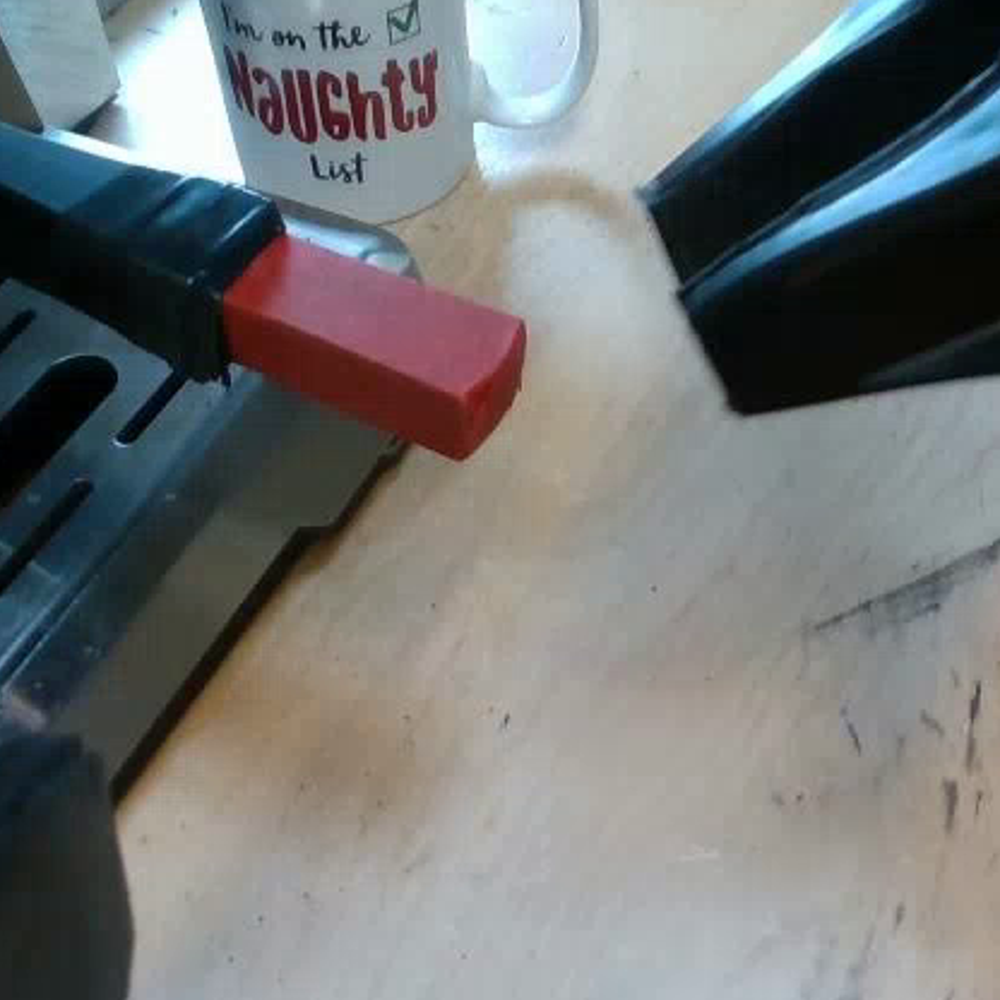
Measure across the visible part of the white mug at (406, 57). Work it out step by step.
Actual size ≈ 12.2 cm
Opposite edges: (215, 57), (594, 57)
Size in pixels = 594 - 215 = 379 px
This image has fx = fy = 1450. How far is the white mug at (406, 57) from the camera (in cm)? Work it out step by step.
Depth = focal length · actual size / size in pixels = 1450 · 12.2 / 379 = 46.7 cm
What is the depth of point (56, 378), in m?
0.36
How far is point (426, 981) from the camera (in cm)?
31.9
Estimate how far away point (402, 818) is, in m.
0.34
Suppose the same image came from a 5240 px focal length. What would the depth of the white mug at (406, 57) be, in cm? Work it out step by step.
Depth = focal length · actual size / size in pixels = 5240 · 12.2 / 379 = 168.7 cm
